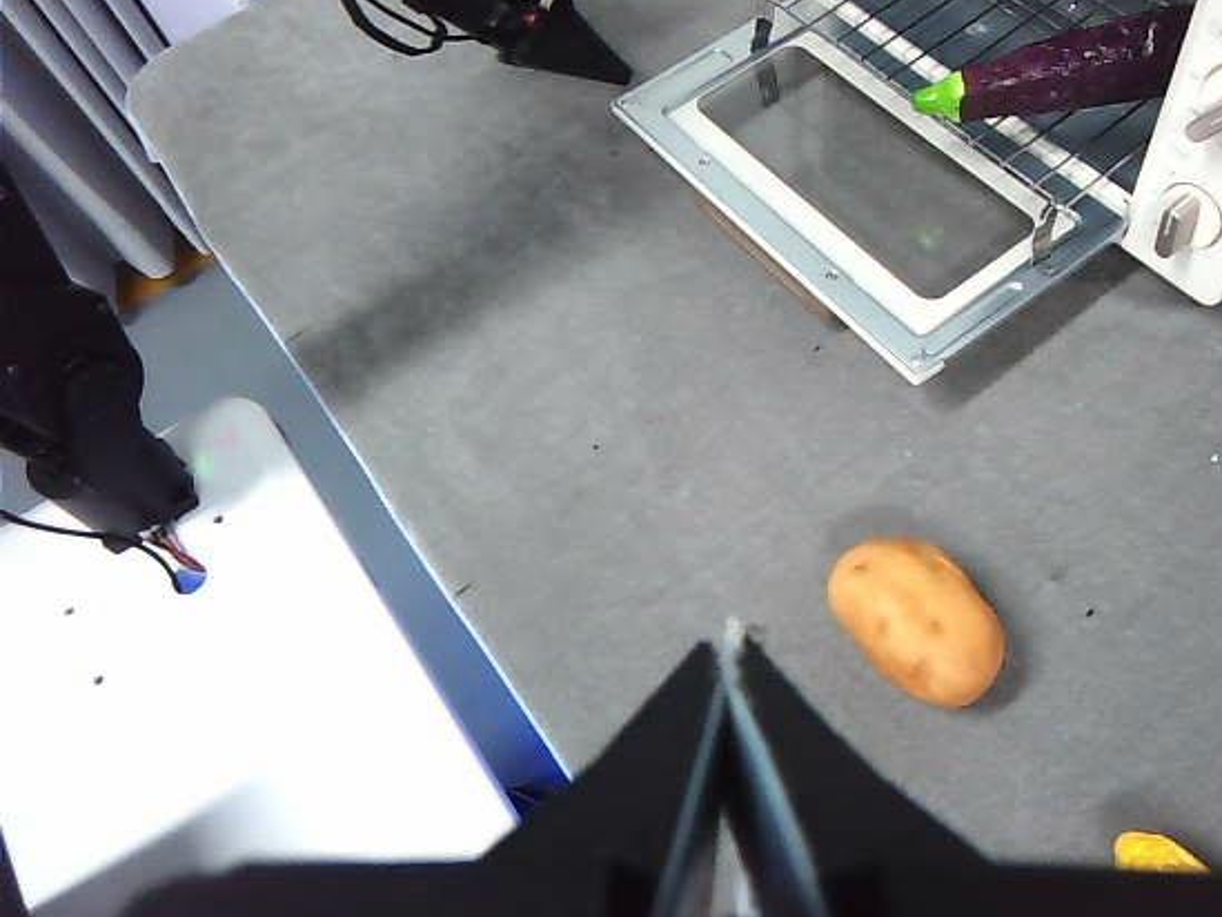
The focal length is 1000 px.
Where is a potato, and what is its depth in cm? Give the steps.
Pixel: (913, 624)
Edges: (860, 543), (980, 695)
Size in the image = sqrt((980 - 860)**2 + (695 - 543)**2) = 194 px
Real size ~ 8.9 cm
Depth = focal length * real size / size in the image = 1000 * 8.9 / 194 = 45.9 cm
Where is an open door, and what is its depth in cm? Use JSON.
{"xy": [858, 174], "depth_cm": 66.2}
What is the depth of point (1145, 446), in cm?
54.6
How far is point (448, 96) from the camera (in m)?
0.729
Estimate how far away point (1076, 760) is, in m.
0.473
